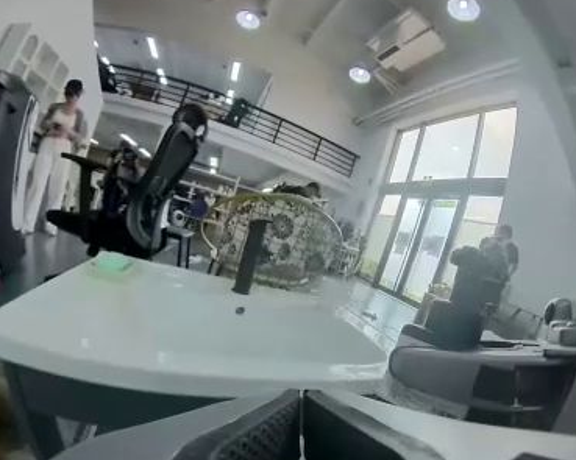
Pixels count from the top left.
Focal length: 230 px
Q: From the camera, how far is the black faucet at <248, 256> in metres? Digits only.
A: 0.55
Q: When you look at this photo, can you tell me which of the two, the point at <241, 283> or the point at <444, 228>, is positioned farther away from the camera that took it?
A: point at <444, 228>
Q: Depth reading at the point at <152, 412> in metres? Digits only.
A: 0.18
